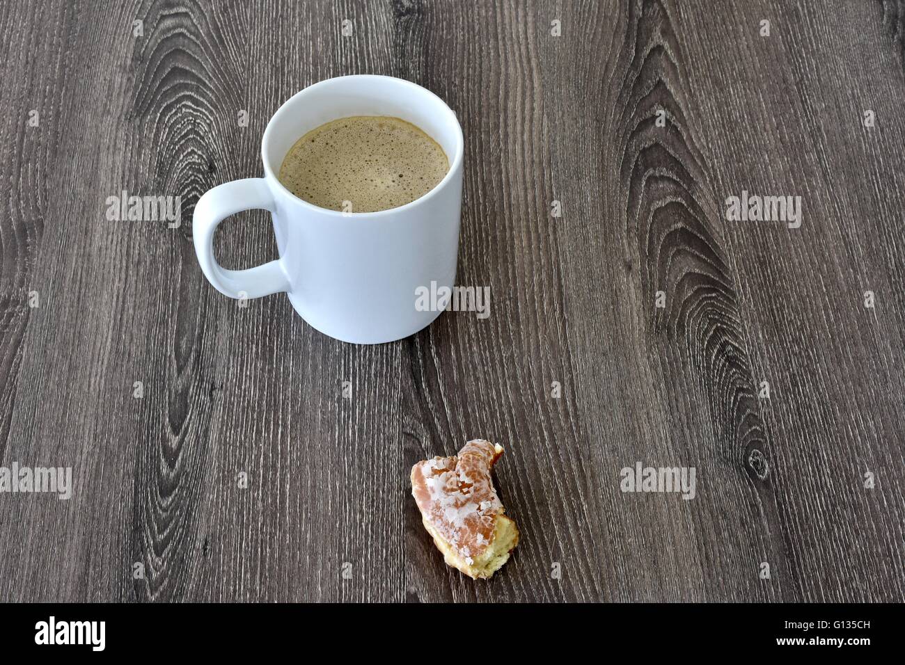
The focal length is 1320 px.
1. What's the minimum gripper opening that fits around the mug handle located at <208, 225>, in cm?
3.6 cm.
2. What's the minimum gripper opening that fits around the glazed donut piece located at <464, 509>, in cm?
3.2 cm.
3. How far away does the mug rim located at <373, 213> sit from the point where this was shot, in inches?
20.3 in.
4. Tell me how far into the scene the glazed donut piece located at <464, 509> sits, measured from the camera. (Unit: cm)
53.4 cm.
